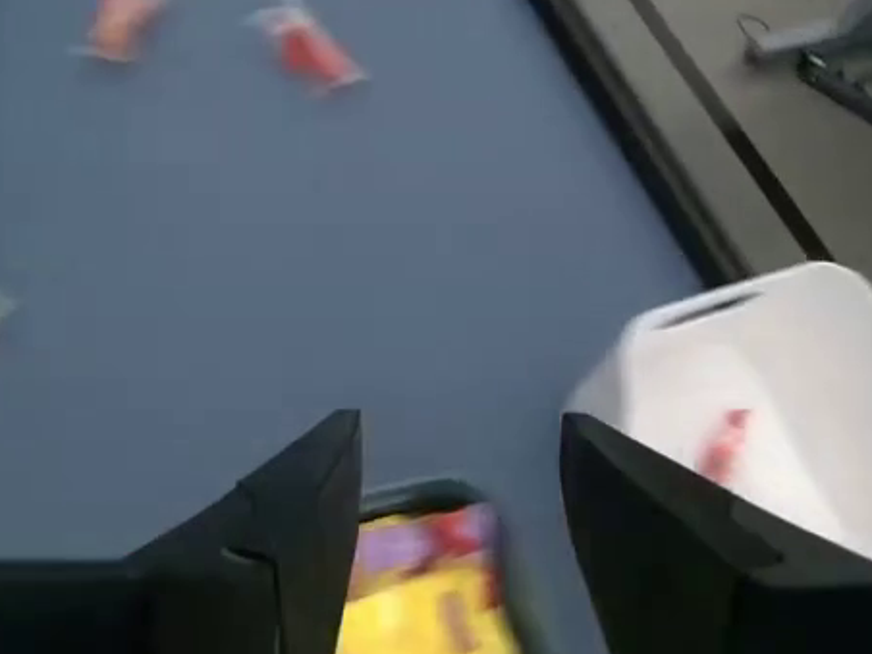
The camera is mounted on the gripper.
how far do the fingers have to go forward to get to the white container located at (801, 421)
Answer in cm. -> Depth-wise, along the approach, the white container located at (801, 421) lies in front of the fingers by 19.7 cm.
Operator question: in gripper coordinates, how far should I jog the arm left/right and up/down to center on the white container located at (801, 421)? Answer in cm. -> The sideways and vertical offset from the gripper's axis to the white container located at (801, 421) is 19.8 cm to the right and 10.8 cm down.
